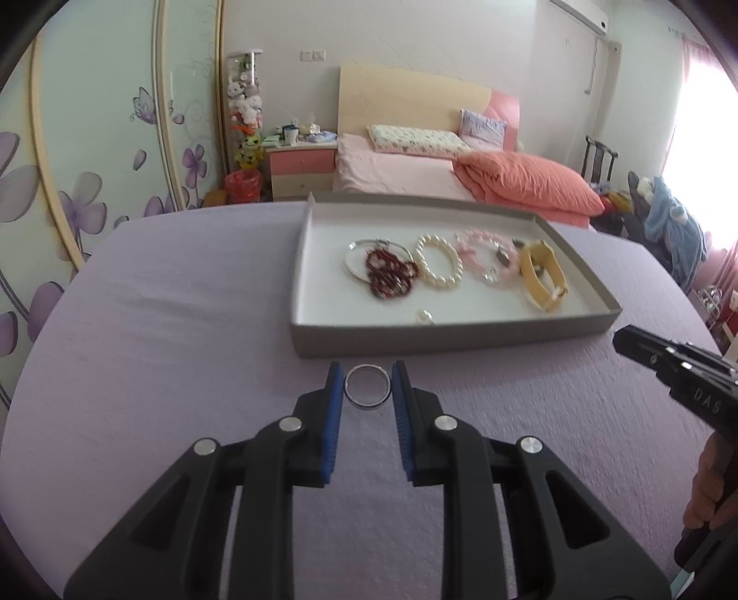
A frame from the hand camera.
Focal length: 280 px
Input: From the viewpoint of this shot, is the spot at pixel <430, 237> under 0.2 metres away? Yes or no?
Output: No.
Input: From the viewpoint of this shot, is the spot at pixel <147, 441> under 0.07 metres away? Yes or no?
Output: No.
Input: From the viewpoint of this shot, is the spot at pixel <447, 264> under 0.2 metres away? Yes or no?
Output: No.
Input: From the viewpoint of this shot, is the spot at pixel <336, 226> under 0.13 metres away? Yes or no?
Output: No.
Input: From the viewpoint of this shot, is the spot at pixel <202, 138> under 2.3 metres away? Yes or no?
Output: Yes.
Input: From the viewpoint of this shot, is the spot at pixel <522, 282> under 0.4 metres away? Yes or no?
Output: Yes.
